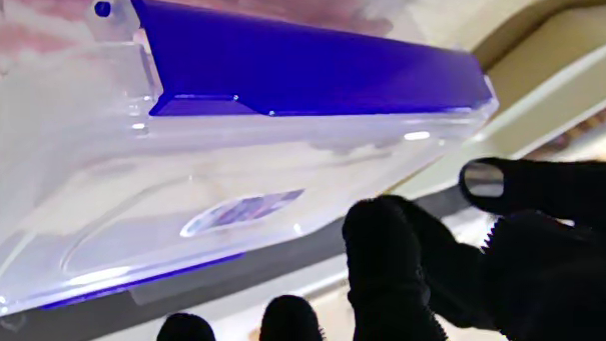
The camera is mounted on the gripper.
Query: When you look at this photo, can you tell me which of the two, the spot at x=567, y=176 or the spot at x=589, y=100, is positioned farther away from the camera that took it?
Result: spot at x=589, y=100
Query: how far past the spot at x=422, y=83 is the spot at x=553, y=16, depth-wise
I need it in inches.
Result: 7.0
Query: Not the pixel distance, the real one: how far is the spot at x=166, y=41 from the spot at x=513, y=21? I need it in inches.
Result: 11.4
